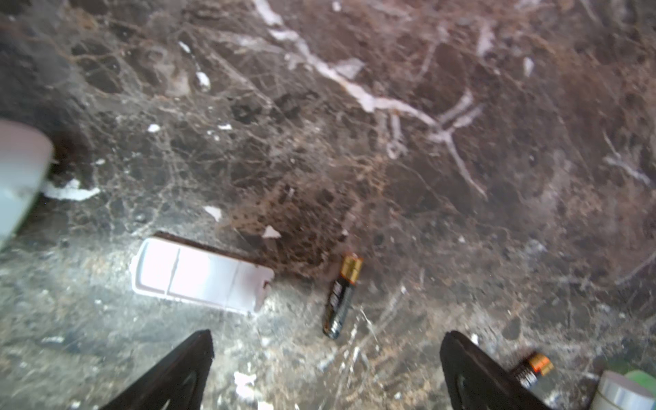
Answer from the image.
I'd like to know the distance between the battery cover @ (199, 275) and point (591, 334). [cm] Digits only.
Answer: 27.7
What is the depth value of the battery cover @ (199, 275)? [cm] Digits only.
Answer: 11.0
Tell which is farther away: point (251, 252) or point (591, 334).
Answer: point (591, 334)
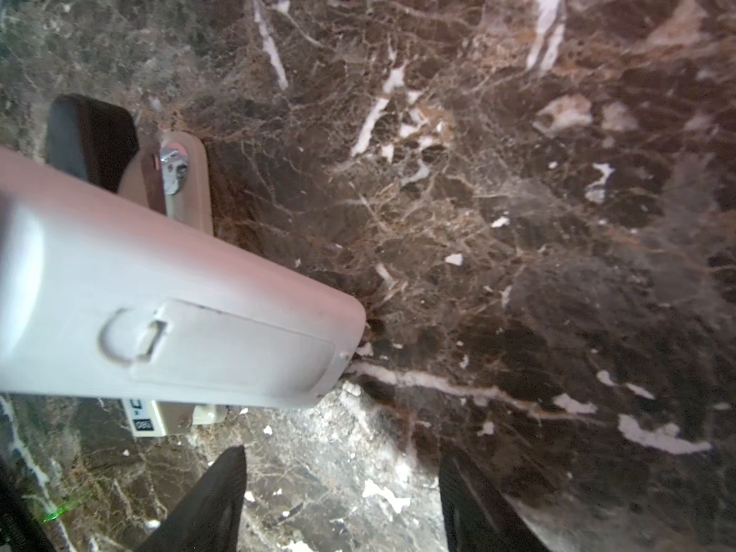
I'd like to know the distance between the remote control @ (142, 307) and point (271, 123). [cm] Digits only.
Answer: 12.3
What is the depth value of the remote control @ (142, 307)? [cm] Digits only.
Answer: 6.6
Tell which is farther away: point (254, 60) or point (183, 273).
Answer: point (254, 60)
